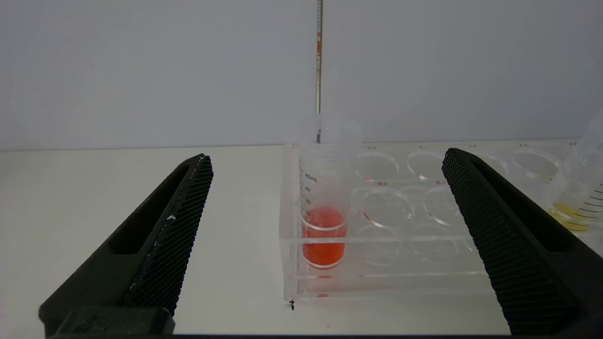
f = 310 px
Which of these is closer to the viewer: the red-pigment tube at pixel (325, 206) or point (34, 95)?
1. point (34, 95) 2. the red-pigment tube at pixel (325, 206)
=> 2.
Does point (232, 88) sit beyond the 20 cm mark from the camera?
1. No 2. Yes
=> 2.
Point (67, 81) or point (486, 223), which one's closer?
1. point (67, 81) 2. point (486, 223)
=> 2.
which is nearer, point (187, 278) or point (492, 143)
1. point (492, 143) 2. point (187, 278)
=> 2.
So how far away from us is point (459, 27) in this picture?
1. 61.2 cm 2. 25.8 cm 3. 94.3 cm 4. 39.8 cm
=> 2.
